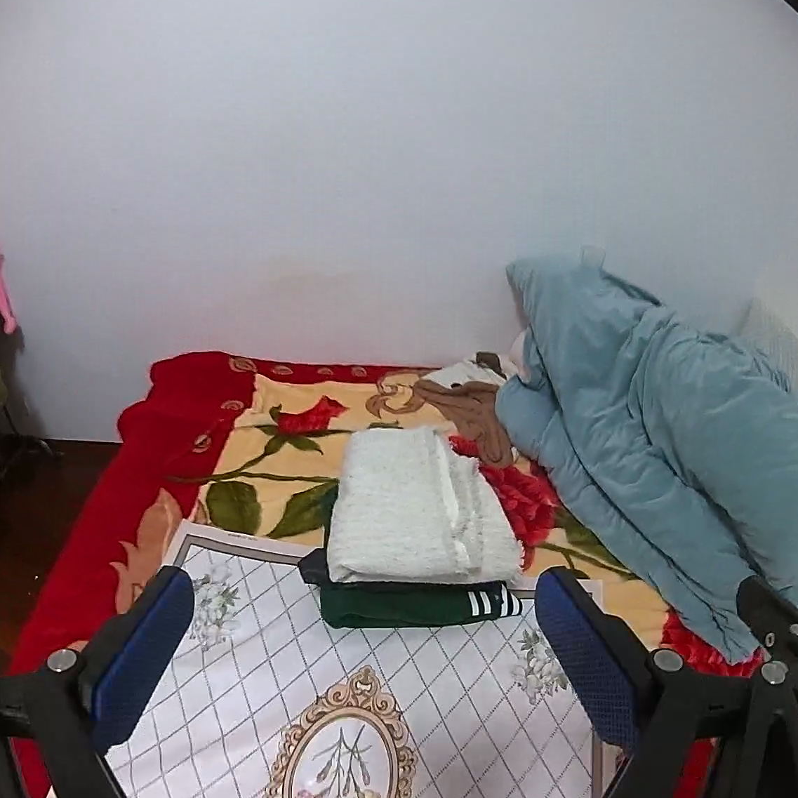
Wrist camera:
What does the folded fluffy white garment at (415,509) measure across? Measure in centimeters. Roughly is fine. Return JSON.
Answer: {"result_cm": 26}
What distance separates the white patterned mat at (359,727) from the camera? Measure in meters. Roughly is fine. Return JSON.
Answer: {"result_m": 0.53}
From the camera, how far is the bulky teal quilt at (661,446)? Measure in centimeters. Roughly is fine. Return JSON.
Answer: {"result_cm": 69}
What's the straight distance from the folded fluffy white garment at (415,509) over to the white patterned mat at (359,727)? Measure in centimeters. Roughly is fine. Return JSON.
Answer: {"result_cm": 34}
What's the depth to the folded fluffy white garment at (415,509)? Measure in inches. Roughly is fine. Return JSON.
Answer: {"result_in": 25}
